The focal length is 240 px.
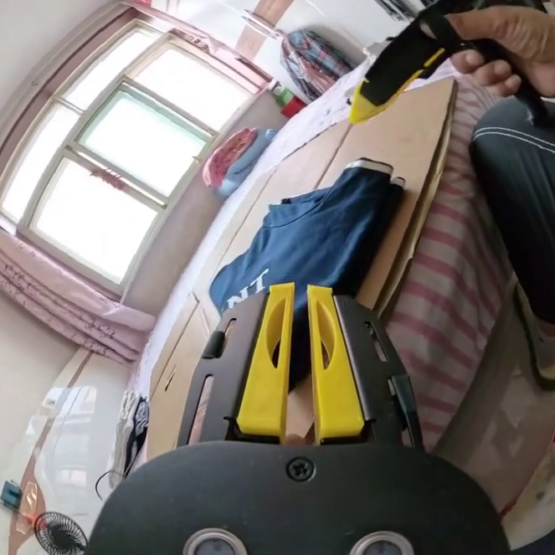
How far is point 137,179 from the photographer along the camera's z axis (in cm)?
246.4

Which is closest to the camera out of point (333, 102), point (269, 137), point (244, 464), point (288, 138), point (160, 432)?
point (244, 464)

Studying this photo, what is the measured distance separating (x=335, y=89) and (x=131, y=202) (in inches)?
99.50

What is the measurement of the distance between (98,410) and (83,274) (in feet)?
5.263

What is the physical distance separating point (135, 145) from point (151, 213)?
908 millimetres

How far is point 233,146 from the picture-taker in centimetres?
219.6

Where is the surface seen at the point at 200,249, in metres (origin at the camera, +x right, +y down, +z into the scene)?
(-0.772, -0.288, 2.287)

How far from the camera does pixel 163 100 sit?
235.1 cm

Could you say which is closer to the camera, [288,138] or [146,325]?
[288,138]

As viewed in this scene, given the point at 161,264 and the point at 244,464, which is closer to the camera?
the point at 244,464

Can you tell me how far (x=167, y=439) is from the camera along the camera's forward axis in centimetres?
59.1

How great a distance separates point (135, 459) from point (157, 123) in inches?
132.65

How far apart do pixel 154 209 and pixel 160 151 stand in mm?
753

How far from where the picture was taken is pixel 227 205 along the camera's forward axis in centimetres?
218.8

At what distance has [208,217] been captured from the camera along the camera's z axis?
2.692 m

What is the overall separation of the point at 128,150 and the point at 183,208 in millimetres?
1097

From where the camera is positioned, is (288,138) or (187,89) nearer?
(288,138)

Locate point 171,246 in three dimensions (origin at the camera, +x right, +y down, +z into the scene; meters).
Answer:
(-1.240, -0.366, 2.587)

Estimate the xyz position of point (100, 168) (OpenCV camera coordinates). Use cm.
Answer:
(-216.3, -132.6, 222.3)

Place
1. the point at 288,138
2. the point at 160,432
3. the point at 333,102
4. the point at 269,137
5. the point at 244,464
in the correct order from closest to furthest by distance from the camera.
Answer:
the point at 244,464, the point at 160,432, the point at 333,102, the point at 288,138, the point at 269,137

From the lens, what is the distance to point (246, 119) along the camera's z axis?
2.724 metres

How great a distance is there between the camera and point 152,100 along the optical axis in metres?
2.308

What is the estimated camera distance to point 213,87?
2.586m
